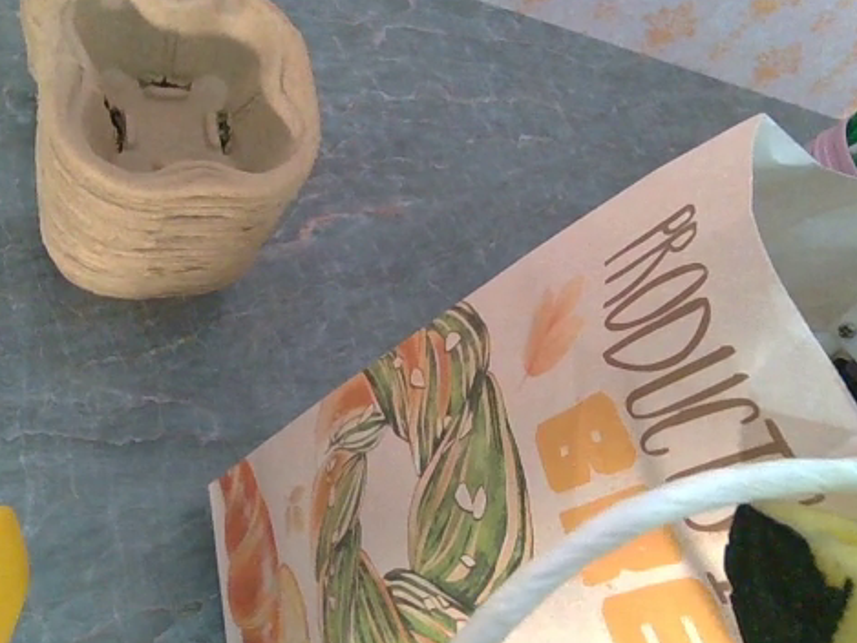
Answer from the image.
Sweeping sideways from the photo's centre, which direction gets you to the brown pulp cup tray near (178,99) before you hit the edge, right or left?
a. right b. left
b.
Would someone who claims the bag near (645,353) lies right of the image centre be mistaken?
a. yes b. no
b.
To find the brown pulp cup tray near (178,99) in a copy of this photo rotated 180 degrees, should you look on the left or right?
a. left b. right
b.
